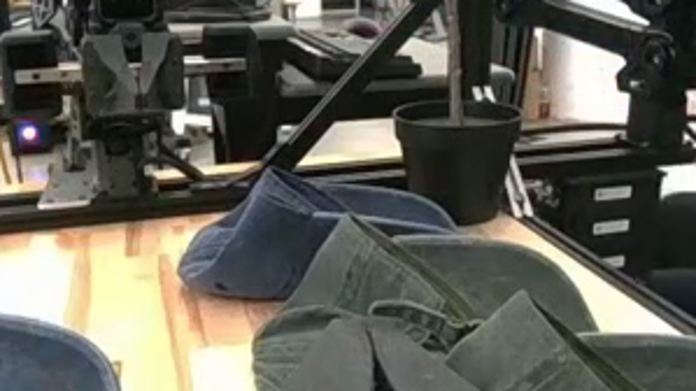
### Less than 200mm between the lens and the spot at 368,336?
Yep.

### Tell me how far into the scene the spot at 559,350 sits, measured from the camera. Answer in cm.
37.4

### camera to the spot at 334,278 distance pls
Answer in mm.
587

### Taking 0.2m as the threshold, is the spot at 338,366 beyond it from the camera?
Nope.

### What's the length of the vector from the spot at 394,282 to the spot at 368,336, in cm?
46.2

